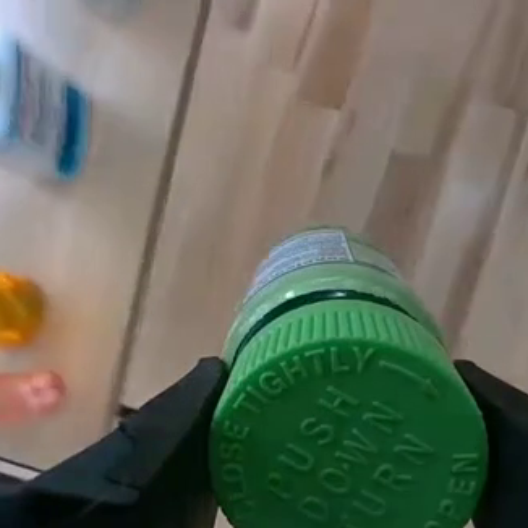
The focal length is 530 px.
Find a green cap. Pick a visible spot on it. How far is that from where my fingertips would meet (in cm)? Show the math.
Where the fingertips would meet: at (346, 387), depth ≈ 11.0 cm
Green cap: at (347, 444), depth ≈ 8.0 cm
Forward = object depth - fingertip depth = 8.0 - 11.0 = -3.0 cm
Right of the fingertips ≈ -0.3 cm
Down from the fingertips ≈ 0.4 cm
Distance = sqrt(forward^2 + right^2 + down^2) = sqrt((-3.0)^2 + (-0.3)^2 + 0.4^2) = 3.0 cm
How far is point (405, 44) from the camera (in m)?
0.393
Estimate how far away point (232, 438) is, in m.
0.080
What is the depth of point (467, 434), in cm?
8.0
